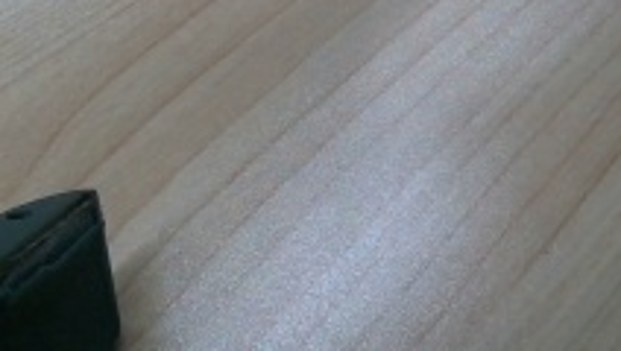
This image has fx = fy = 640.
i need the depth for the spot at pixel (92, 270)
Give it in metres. The depth is 0.082 metres.
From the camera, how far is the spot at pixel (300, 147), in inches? Close to 4.4 inches.
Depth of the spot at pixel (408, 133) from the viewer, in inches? Around 4.4 inches.
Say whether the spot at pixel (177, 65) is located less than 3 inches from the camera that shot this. No
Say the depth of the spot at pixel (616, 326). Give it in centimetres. 9.3 centimetres from the camera.
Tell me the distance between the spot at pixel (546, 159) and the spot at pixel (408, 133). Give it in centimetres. It's about 2.4 centimetres.
